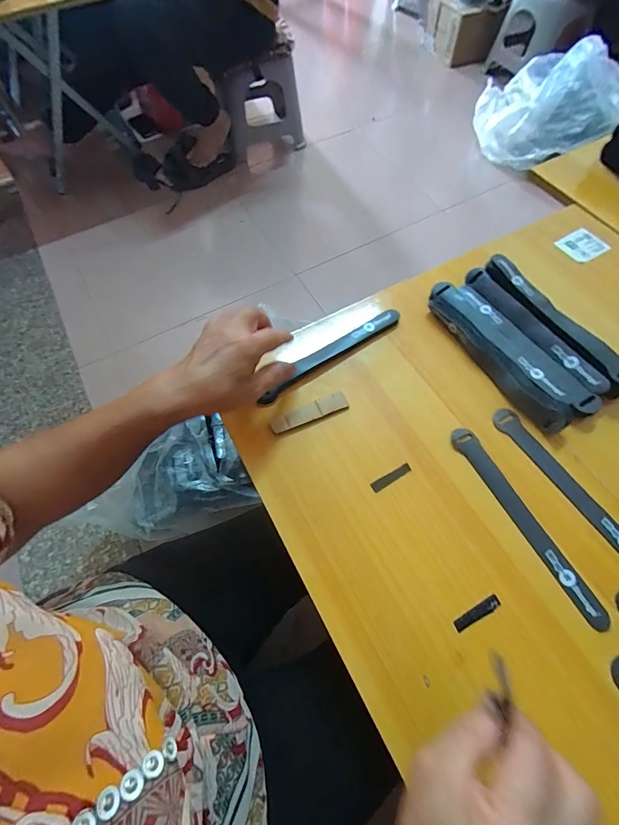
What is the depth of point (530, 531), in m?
0.34
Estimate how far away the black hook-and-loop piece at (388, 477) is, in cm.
36.1
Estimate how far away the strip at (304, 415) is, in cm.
39.4
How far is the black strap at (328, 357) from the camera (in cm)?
42.3
